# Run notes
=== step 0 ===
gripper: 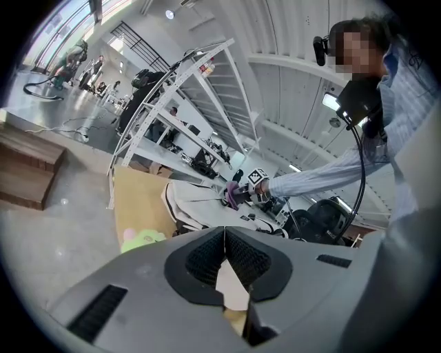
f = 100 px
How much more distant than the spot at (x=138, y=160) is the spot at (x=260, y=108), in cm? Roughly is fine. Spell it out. one hundred twenty-two centimetres
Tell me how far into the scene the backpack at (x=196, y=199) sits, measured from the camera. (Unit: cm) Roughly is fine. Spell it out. thirty-one centimetres
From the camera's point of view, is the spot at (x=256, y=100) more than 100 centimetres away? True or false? true
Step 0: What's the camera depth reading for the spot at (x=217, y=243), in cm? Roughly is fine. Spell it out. nine centimetres
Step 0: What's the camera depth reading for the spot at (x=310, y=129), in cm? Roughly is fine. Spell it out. one hundred ninety-four centimetres
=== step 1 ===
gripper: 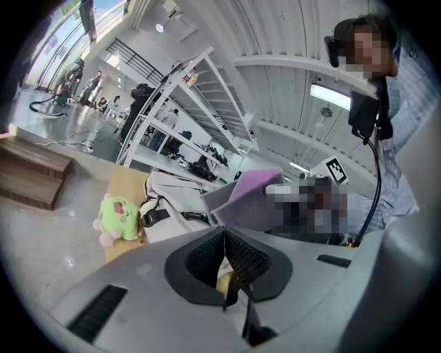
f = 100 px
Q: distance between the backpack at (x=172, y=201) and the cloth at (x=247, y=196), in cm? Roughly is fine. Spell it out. eighteen centimetres
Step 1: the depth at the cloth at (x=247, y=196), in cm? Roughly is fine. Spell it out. eighteen centimetres
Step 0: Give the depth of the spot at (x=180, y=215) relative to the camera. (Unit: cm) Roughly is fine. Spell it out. twenty-three centimetres
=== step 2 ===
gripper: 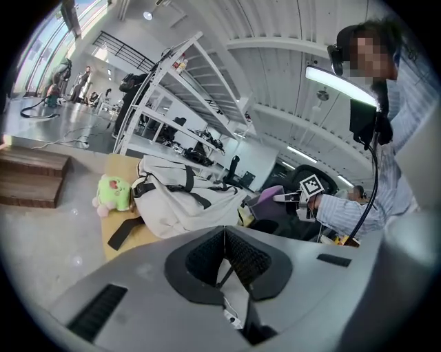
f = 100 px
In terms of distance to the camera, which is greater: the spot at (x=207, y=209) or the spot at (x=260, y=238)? the spot at (x=207, y=209)
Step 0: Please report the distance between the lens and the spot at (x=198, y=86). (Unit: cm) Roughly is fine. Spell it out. eighty-one centimetres
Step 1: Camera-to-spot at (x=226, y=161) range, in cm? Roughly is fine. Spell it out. two hundred twenty centimetres
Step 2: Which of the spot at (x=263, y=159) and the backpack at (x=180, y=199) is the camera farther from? the spot at (x=263, y=159)
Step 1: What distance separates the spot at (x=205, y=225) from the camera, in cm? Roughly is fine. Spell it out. twenty-one centimetres
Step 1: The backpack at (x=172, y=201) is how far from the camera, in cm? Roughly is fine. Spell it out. twenty-four centimetres
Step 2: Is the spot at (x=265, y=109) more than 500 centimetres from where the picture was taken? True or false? false
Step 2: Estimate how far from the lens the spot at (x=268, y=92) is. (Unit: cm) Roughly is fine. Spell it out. two hundred six centimetres
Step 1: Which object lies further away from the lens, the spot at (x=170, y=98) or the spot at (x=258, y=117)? the spot at (x=258, y=117)
